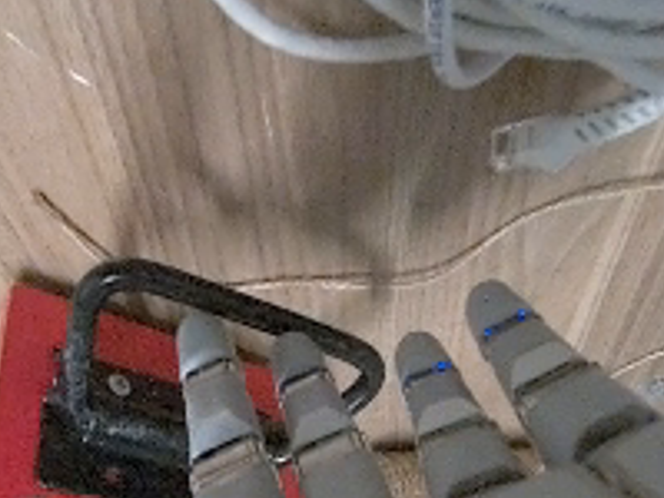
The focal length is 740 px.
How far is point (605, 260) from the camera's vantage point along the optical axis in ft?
0.919

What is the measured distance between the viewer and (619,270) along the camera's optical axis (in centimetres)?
28.5

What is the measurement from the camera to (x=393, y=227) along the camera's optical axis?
254mm

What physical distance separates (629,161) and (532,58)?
2.15 inches

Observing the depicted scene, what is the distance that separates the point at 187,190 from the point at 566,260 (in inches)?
5.47

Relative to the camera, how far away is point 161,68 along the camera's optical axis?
202mm

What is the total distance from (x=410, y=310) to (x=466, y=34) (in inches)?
5.14

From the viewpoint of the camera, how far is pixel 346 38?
183 millimetres

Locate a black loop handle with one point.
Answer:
(167,283)

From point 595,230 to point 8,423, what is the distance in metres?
0.200

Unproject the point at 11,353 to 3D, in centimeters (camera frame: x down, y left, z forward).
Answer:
(2.8, 9.3, 20.4)

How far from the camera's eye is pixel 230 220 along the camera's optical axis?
0.243 metres

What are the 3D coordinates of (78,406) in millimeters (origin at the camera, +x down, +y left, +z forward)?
(38, 67, 184)

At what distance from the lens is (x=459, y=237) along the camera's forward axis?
262mm

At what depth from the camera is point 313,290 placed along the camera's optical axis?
272 millimetres
